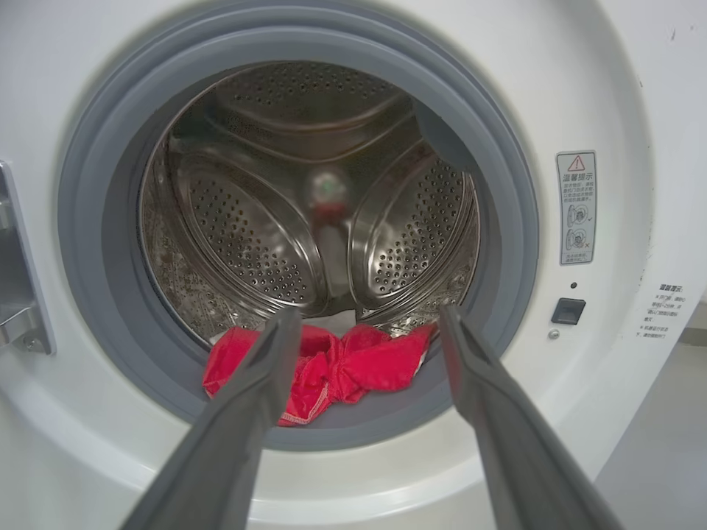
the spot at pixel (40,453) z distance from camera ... 0.29 meters.
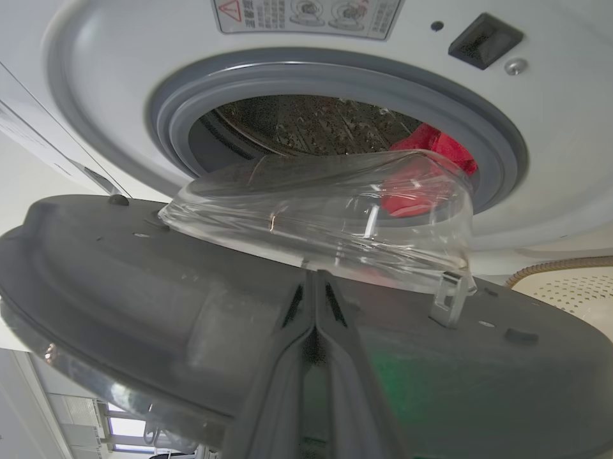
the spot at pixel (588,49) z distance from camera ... 0.14 meters.
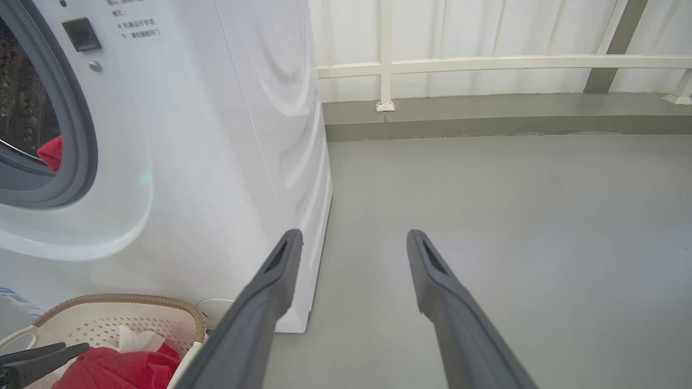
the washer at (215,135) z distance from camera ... 0.22 meters.
